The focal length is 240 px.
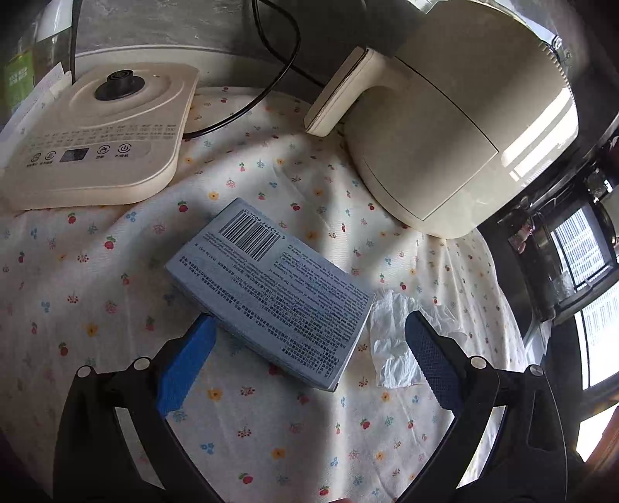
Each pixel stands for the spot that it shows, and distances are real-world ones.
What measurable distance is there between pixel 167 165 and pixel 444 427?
302 mm

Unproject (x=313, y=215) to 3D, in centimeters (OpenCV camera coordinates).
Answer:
(0.4, -2.6, 19.0)

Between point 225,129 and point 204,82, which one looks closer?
point 225,129

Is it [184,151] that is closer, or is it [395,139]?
[184,151]

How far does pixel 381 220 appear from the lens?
234 mm

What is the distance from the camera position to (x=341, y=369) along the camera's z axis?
0.106 m

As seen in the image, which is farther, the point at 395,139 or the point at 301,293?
the point at 395,139

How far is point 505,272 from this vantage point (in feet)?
1.630

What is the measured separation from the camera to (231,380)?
11.0 cm

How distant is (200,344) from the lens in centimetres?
8.9

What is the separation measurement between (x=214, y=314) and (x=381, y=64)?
228 mm

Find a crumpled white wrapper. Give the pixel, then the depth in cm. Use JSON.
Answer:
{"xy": [395, 341], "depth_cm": 15.7}

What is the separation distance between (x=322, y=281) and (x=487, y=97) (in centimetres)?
19.1

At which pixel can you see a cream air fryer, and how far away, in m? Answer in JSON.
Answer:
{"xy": [445, 136], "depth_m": 0.159}

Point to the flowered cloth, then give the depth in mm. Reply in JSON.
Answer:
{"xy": [116, 271], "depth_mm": 104}

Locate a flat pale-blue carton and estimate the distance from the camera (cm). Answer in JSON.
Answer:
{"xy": [271, 290], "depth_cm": 11.7}

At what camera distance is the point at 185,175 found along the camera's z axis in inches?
6.13

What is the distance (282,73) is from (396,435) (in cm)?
33.6

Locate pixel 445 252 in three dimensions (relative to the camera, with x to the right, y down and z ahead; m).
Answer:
(0.168, 0.006, 0.258)

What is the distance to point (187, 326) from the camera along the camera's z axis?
114 mm

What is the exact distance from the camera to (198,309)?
121 mm
